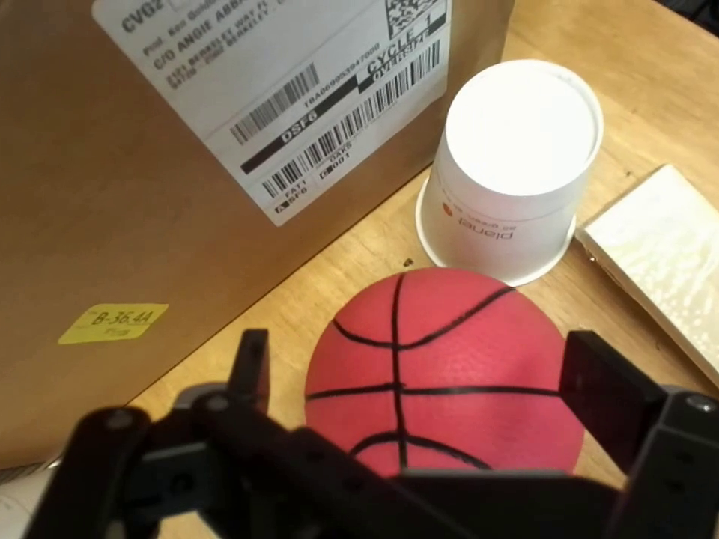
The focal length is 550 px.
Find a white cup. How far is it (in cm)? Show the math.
Location: (503, 188)
Edge pixels: (438, 147), (582, 191)
Size in pixels = √((582 − 438)² + (191 − 147)²) = 151 px
Physical size ≈ 6.2 cm
Depth = focal length × physical size ÷ size in pixels = 550 × 6.2 ÷ 151 = 22.6 cm
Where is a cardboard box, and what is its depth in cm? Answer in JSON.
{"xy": [44, 214], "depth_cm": 15.0}
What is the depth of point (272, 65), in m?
0.160
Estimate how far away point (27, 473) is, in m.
0.310
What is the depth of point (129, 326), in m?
0.243
